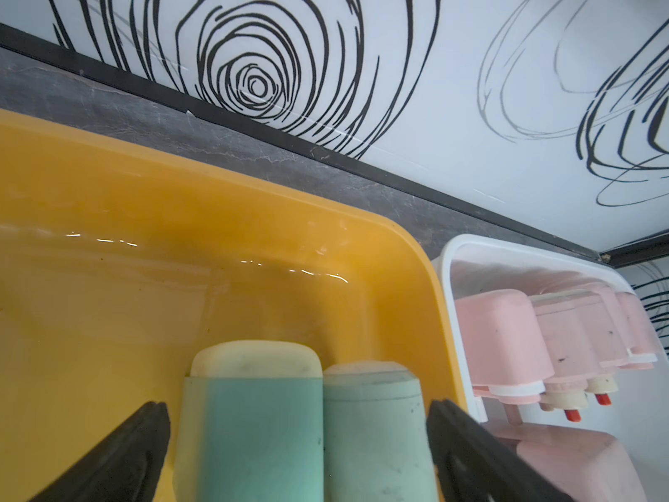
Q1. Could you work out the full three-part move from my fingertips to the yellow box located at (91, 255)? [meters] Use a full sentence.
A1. For the jaws to reach the yellow box, they need to travel 0.127 m to the left, 0.009 m up and 0.092 m forward.

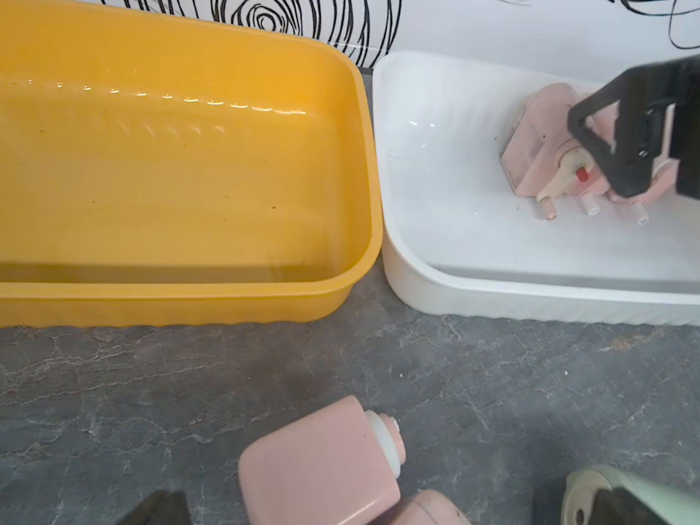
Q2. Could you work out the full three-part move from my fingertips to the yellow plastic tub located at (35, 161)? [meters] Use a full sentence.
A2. For the jaws to reach the yellow plastic tub, they need to travel 0.273 m to the left, 0.000 m up and 0.270 m forward.

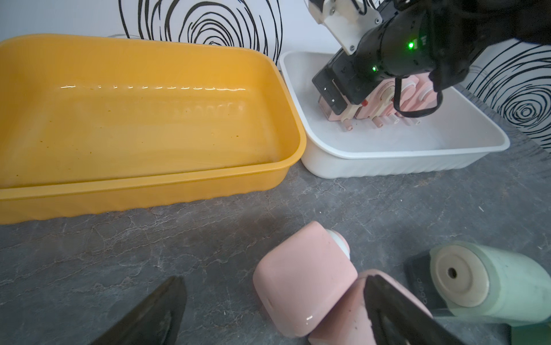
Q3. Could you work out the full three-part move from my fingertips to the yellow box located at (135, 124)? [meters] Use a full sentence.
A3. For the jaws to reach the yellow box, they need to travel 0.206 m to the left, 0.021 m up and 0.224 m forward.

